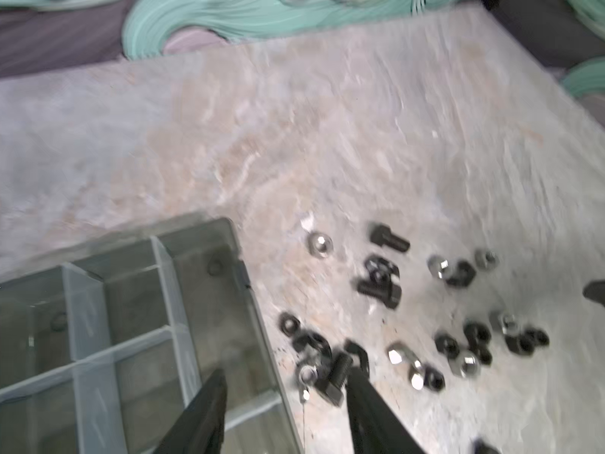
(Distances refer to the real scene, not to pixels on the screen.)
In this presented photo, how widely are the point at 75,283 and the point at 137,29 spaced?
354mm

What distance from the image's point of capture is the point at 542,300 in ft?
1.042

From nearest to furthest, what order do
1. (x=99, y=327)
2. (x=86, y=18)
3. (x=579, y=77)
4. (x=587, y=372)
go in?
(x=99, y=327)
(x=587, y=372)
(x=86, y=18)
(x=579, y=77)

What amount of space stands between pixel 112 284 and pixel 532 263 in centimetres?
48.1

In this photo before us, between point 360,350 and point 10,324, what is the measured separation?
1.006 ft

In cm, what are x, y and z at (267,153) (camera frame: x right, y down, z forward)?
(-4.7, -8.9, 33.1)

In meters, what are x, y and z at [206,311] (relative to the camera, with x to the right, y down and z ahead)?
(-0.094, 0.077, 0.241)

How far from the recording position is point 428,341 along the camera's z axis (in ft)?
0.896

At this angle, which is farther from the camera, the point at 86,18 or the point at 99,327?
the point at 86,18

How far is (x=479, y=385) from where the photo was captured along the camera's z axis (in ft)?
0.870

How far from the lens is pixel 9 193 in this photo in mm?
252

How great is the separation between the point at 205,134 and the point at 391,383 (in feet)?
1.110

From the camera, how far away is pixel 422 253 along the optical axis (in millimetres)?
314

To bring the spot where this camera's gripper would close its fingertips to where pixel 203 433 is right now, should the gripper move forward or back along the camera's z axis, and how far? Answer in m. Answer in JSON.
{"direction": "back", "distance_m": 0.029}

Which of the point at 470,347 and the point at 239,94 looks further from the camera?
the point at 239,94

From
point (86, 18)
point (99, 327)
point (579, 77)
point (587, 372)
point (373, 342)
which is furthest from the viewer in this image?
point (579, 77)

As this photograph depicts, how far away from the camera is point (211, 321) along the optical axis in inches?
9.40

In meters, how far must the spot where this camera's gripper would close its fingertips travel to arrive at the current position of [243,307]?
0.167

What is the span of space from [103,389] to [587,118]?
76.8 cm

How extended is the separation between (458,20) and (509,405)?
0.625m

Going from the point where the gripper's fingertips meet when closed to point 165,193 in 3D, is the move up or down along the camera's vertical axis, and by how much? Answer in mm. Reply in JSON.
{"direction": "up", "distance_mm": 88}

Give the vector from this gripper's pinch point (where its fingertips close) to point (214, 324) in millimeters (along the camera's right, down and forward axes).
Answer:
(-78, 35, 145)

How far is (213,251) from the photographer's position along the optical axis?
265 mm

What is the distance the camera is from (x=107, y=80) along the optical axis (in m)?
0.333

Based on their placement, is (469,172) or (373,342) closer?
(373,342)

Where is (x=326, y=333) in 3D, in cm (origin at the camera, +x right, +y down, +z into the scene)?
(2.3, 10.1, 25.7)

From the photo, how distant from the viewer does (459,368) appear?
0.839ft
